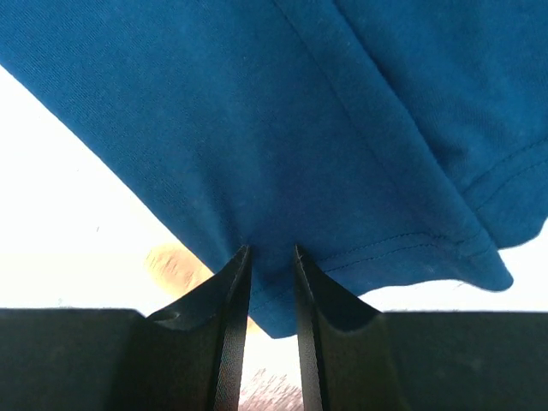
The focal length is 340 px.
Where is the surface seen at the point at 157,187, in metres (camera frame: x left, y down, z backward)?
(0.050, -0.009, -0.144)

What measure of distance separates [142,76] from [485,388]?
0.440ft

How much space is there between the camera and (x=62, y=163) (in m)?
0.147

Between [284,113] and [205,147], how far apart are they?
35 mm

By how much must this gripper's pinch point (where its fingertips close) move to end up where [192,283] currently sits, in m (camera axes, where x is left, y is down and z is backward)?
(0.041, 0.020, -0.026)

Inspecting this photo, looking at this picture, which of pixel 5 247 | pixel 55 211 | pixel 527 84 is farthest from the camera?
pixel 5 247

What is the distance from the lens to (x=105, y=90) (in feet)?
0.415

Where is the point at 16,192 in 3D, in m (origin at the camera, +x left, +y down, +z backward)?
(0.124, -0.008, -0.160)

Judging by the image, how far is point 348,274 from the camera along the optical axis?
15.4 centimetres

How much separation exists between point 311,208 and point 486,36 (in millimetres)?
85

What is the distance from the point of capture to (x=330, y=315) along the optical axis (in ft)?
0.244

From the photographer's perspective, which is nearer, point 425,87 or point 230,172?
point 425,87

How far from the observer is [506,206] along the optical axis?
0.131 m

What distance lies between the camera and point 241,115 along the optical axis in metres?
0.131

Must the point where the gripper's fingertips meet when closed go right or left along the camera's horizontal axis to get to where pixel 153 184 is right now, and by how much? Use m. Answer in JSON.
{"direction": "left", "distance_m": 0.050}

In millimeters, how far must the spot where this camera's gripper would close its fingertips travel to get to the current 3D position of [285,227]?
13

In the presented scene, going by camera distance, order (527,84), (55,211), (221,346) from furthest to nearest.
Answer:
1. (55,211)
2. (527,84)
3. (221,346)

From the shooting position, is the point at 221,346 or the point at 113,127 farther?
the point at 113,127

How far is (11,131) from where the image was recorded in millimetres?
142

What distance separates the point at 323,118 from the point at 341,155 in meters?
0.016

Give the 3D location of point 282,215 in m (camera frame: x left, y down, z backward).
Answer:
(-0.003, 0.003, -0.147)

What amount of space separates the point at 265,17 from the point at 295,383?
0.199 m

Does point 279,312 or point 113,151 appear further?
point 279,312

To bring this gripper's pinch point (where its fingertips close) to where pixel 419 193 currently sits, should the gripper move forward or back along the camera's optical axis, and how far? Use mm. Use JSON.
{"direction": "back", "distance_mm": 18}

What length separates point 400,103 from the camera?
4.66 inches

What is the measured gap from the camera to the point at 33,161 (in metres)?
0.149

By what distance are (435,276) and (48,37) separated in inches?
7.00
